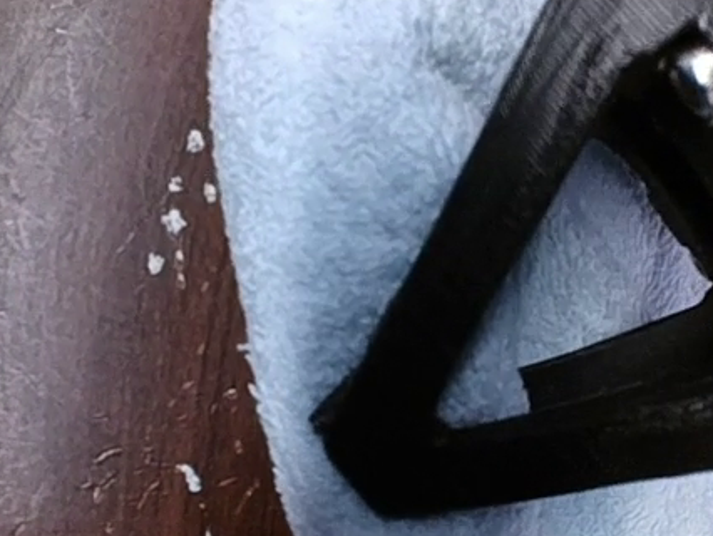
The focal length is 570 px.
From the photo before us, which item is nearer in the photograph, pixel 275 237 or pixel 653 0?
pixel 653 0

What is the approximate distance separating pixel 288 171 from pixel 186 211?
0.115 feet

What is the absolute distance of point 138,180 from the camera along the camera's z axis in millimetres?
98

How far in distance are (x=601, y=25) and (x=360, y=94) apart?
0.118 ft

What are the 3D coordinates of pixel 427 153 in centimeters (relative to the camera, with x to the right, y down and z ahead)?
(0.9, -1.5, 7.4)

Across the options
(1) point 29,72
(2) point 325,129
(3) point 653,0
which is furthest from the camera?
(1) point 29,72

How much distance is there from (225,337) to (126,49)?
0.191ft

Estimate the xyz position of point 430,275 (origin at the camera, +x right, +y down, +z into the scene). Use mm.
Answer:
(8, 1, 61)

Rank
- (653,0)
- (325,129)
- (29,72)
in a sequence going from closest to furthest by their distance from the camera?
(653,0)
(325,129)
(29,72)

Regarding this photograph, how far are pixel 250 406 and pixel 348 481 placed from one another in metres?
0.037

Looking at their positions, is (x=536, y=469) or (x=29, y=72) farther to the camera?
(x=29, y=72)

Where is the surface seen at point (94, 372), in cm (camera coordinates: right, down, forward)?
(-4.8, 1.8, 9.5)

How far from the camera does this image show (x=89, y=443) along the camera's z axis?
0.309 feet

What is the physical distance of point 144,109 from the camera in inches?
3.88

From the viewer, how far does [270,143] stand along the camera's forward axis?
7.3 centimetres

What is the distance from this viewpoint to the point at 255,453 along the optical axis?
10.2cm

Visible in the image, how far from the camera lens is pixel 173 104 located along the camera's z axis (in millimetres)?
100

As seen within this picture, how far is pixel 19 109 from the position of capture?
92 mm

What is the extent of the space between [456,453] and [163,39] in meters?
0.089

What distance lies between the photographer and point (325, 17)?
0.071 metres

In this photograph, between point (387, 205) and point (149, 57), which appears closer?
point (387, 205)

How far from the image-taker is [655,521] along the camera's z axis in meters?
0.107
